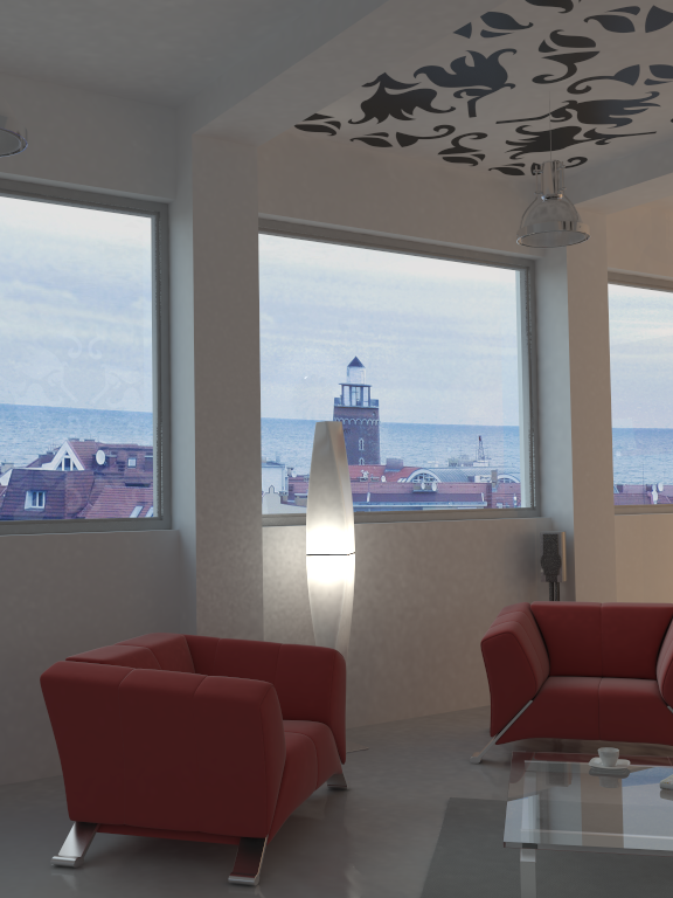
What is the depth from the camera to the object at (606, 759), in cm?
405.3
